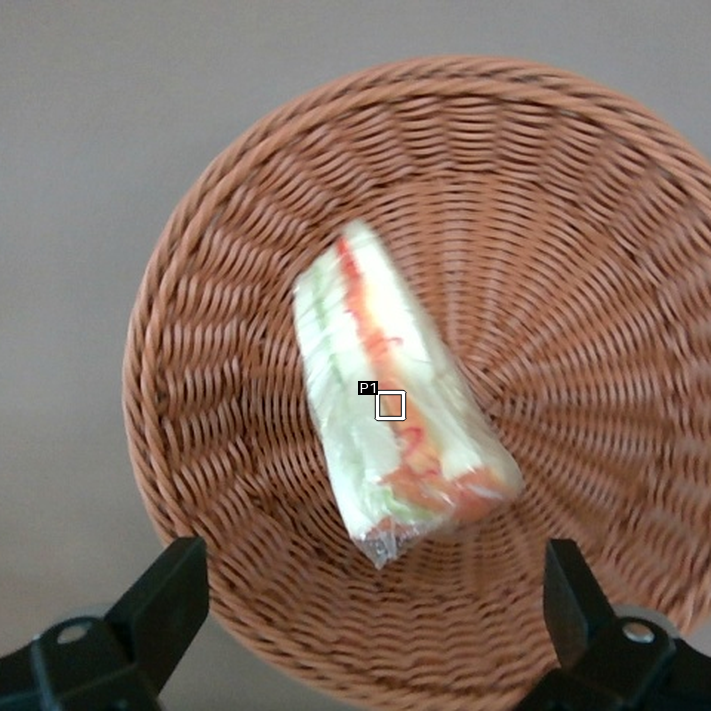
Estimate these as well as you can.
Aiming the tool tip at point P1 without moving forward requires 0.1 centimetres right and 3.4 centimetres up.
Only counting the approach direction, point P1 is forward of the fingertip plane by 3.2 centimetres.
